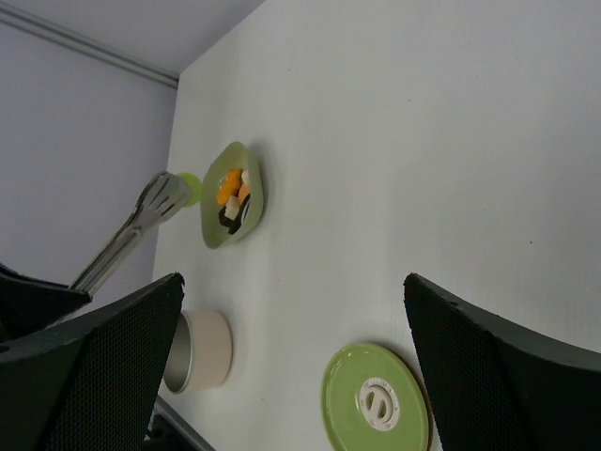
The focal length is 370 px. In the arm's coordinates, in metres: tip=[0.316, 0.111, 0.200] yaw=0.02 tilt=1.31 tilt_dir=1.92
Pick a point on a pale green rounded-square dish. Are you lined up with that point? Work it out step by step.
Pale green rounded-square dish: at (237, 157)
Where the gripper would land if lowered vertically: (490, 303)
Offset right in the picture ≈ -0.330 m
Offset up in the picture ≈ 0.237 m
Picture right, in the arm's axes = (cos(yaw), sin(yaw)) = (cos(0.02), sin(0.02)) = (1.000, 0.020)
Picture up, in the arm's axes = (-sin(yaw), cos(yaw)) = (-0.020, 1.000)
Move = offset right * picture right + offset up * picture up = -0.330 * (1.000, 0.020) + 0.237 * (-0.020, 1.000) = (-0.335, 0.230) m
Goal = tip + move = (0.316, 0.111) + (-0.335, 0.230) = (-0.019, 0.341) m
Length of the move = sqrt((-0.335)^2 + 0.230^2) = 0.406 m
Lined up (within 0.02 m)? 0.406 >= 0.02, so no
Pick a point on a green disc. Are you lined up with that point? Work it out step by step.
Green disc: at (372, 399)
Where the gripper would land if lowered vertically: (490, 303)
Offset right in the picture ≈ -0.111 m
Offset up in the picture ≈ -0.077 m
Picture right, in the arm's axes = (cos(yaw), sin(yaw)) = (cos(0.02), sin(0.02)) = (1.000, 0.020)
Picture up, in the arm's axes = (-sin(yaw), cos(yaw)) = (-0.020, 1.000)
Move = offset right * picture right + offset up * picture up = -0.111 * (1.000, 0.020) + (-0.077) * (-0.020, 1.000) = (-0.109, -0.079) m
Goal = tip + move = (0.316, 0.111) + (-0.109, -0.079) = (0.207, 0.032) m
Length of the move = sqrt((-0.109)^2 + (-0.079)^2) = 0.135 m
Lined up (within 0.02 m)? 0.135 >= 0.02, so no
